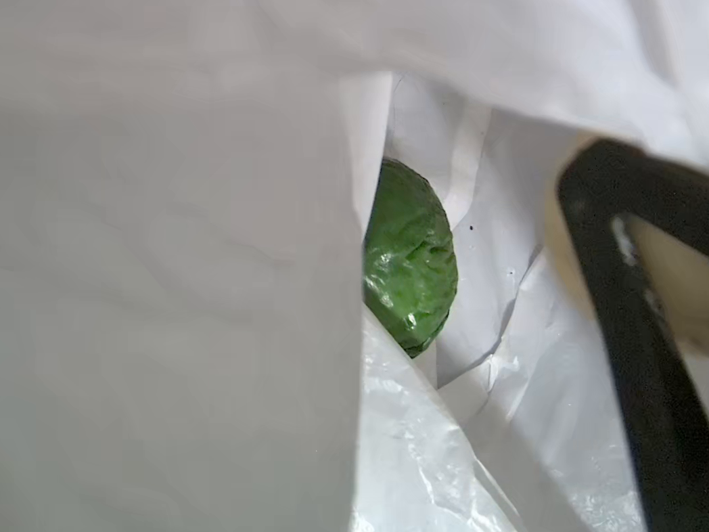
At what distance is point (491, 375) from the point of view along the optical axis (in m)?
0.276

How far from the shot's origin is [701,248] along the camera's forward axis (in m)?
0.080

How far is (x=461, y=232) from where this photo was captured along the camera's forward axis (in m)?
0.238

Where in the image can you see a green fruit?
(410,261)

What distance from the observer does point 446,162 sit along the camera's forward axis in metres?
0.221

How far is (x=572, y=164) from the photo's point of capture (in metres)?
0.087

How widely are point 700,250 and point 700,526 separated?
37 millimetres

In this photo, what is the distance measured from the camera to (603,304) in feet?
0.292

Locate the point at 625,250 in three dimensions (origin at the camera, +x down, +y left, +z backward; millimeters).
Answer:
(-3, -43, -85)

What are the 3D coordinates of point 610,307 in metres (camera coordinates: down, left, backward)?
(0.006, -0.042, -0.088)

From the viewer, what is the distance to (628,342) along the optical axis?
0.087 m

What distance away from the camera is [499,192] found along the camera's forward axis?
0.244m

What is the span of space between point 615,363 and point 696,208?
27 millimetres
